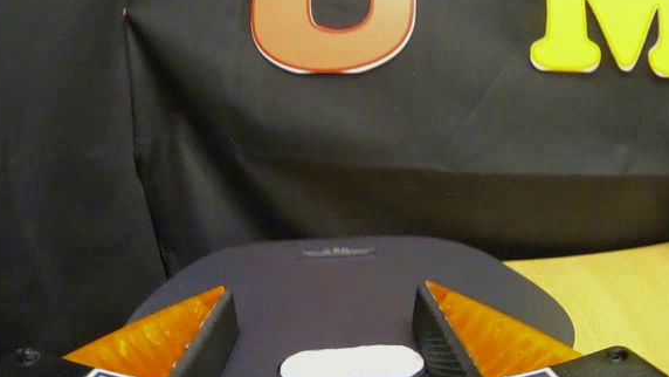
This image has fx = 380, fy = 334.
Q: How much farther from the viewer is the spot at (x=171, y=220) than the spot at (x=183, y=81) in centimetres? Round it. Don't use digits.
A: Fourteen centimetres
Q: Give me the range from the camera to the spot at (x=569, y=33). (in centimetres) Round it. Don't use digits.
A: Forty-one centimetres
Q: Distance of the spot at (x=563, y=179) from the lens in centimetres? Round it. Don't use digits.
A: Forty-nine centimetres
Q: I'd like the distance from the camera to the spot at (x=241, y=33). (in centimetres) Round it. Don't use digits.
A: Fifty-five centimetres
Q: The spot at (x=275, y=200) is how far from the camera in centimetres? Round it. Don't use digits.
A: Sixty-five centimetres
